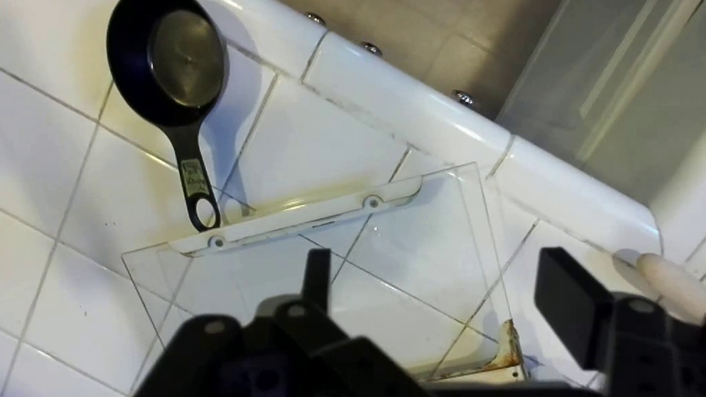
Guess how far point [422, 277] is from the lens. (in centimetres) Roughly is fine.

39

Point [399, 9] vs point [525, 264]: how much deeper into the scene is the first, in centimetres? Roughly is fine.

86

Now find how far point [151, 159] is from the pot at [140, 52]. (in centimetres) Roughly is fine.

8

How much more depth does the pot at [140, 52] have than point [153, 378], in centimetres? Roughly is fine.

27

